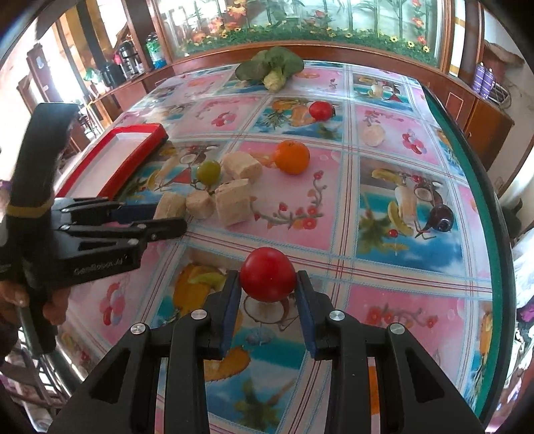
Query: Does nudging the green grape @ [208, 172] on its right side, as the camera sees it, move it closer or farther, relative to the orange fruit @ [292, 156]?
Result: farther
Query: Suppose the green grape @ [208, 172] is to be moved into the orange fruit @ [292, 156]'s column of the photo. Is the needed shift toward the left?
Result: no
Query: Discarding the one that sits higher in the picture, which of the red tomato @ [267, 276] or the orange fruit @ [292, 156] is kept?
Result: the red tomato
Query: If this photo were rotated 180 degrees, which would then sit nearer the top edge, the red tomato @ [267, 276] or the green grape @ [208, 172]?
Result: the red tomato
